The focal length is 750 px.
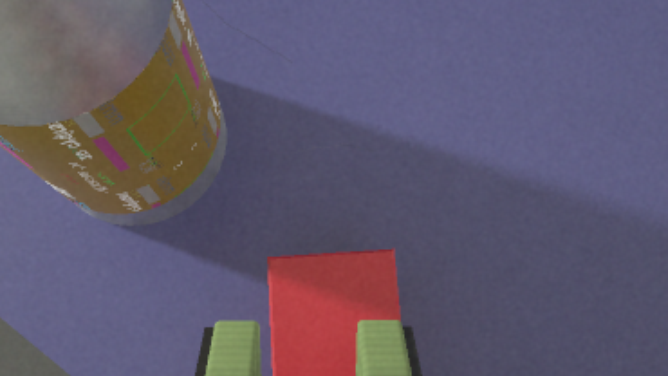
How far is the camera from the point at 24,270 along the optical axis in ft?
0.745

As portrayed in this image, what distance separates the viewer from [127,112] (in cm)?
15.8

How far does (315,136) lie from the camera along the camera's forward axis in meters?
0.240

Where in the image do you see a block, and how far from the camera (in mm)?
[322,360], 195 mm

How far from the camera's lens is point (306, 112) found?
24.2 cm

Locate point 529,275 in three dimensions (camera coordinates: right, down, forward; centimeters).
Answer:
(5.9, 2.6, 22.8)

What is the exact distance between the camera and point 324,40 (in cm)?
24.9

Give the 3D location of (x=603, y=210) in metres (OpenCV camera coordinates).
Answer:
(0.083, 0.007, 0.234)

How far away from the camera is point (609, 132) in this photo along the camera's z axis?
24.1 centimetres

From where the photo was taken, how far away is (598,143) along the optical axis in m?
0.240

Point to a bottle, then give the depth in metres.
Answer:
(37, 15), 0.125 metres

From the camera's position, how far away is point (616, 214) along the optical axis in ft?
0.765
